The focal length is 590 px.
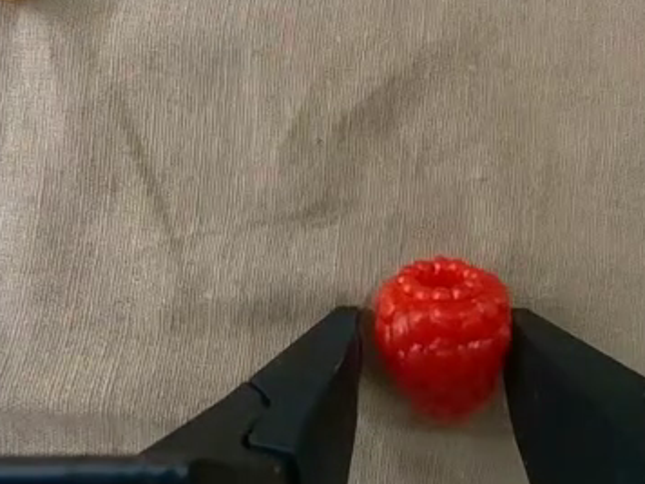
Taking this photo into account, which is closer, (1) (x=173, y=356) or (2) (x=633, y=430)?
(2) (x=633, y=430)

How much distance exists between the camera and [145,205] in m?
0.106

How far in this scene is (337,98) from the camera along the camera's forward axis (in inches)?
4.22

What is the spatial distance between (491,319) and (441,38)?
5.3cm

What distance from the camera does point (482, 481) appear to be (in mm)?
104

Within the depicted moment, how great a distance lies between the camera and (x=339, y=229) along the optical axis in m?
0.106

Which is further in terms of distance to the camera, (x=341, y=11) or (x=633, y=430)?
(x=341, y=11)

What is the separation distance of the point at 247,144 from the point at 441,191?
3.6 cm

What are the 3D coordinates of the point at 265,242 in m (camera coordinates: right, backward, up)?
(-0.010, -0.106, 0.000)

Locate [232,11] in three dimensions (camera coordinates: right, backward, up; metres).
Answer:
(-0.016, -0.108, 0.042)

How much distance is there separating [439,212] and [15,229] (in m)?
0.073

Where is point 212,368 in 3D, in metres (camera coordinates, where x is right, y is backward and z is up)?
(-0.019, -0.105, -0.022)

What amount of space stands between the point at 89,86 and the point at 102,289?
0.036m

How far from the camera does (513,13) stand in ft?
0.353

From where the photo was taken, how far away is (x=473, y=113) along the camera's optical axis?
0.351ft

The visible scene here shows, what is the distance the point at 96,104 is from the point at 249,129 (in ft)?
0.087

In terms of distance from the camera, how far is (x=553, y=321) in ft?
0.344

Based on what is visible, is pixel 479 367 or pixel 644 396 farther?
pixel 479 367

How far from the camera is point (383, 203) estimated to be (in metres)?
0.106

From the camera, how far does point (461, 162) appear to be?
0.107 meters
